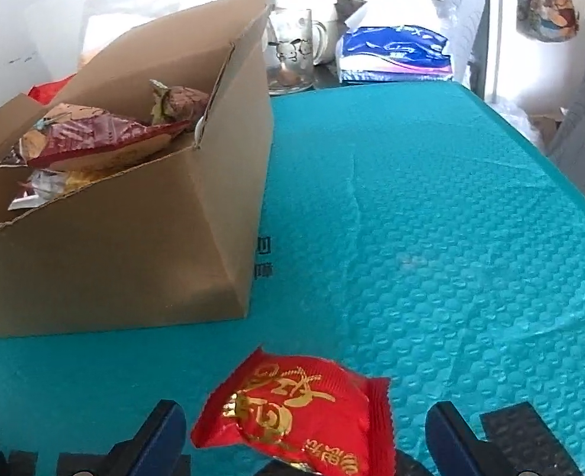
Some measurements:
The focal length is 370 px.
what depth is the spot at pixel (179, 430) at
Reply in plain English.
Looks like 9.8 cm.
Along the viewing direction, how far away is the spot at pixel (386, 304)? Reply in plain English.
16.2 cm or so.
Kindly provide the distance between the spot at pixel (161, 286) and the spot at pixel (386, 304). Reply in plain English.
They're about 10.1 cm apart.
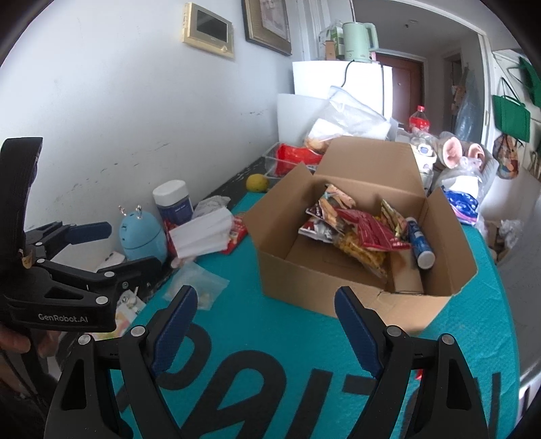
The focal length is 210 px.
what depth is the spot at pixel (395, 323) at
Reply in plain English.
Looks like 19.7 cm.
Along the viewing direction, how far away is the spot at pixel (213, 249)? Reply in plain English.
34.6 cm or so.
Kindly provide the distance between the spot at pixel (395, 323) and the spot at pixel (390, 86). Reply in plain English.
They're about 104.6 cm apart.
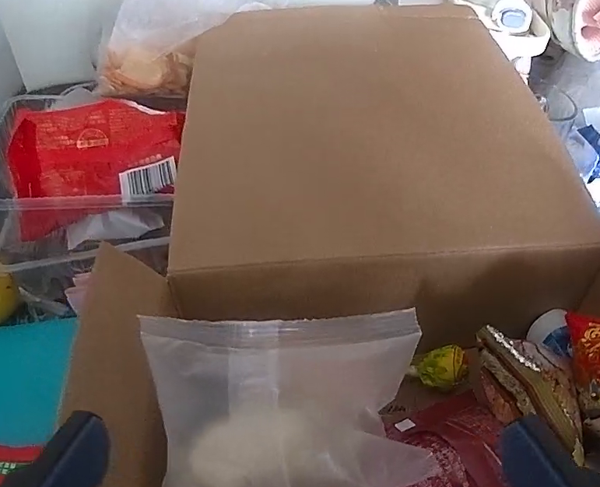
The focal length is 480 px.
what depth is the spot at pixel (163, 162) at
Reply in plain English.
Looks like 31.4 cm.
Along the viewing direction, how far away is the spot at pixel (256, 187)? Reply in plain English.
23.6 cm or so.
Kindly provide the distance between the spot at pixel (67, 296) and the spot at pixel (264, 225). Reply in plain English.
They're about 15.7 cm apart.
